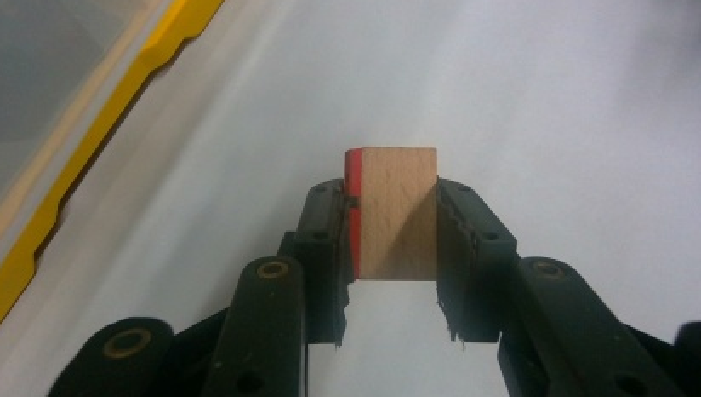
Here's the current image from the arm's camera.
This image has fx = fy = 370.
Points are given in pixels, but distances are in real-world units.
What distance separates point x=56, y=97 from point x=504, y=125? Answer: Best guess: 21.1 centimeters.
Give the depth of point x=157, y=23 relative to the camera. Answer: Approximately 17.8 centimeters.
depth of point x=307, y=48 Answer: It's 20.6 centimeters away.
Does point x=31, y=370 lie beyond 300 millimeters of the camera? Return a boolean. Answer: false
